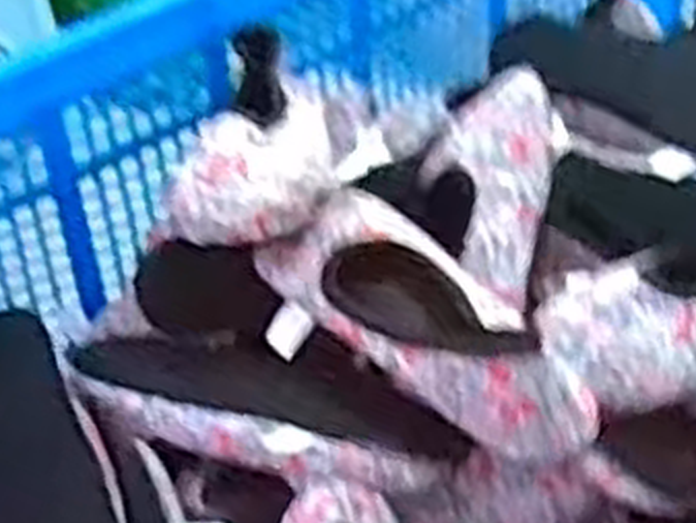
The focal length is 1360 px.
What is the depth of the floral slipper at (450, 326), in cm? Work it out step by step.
Opposite edges: (306, 229), (590, 447)
Actual size across the line of sight ≈ 20.9 cm
Apparent size = √((590 - 306)² + (447 - 229)²) = 358 px
Distance from the camera = focal length × actual size / apparent size = 1360 × 20.9 / 358 = 79.4 cm
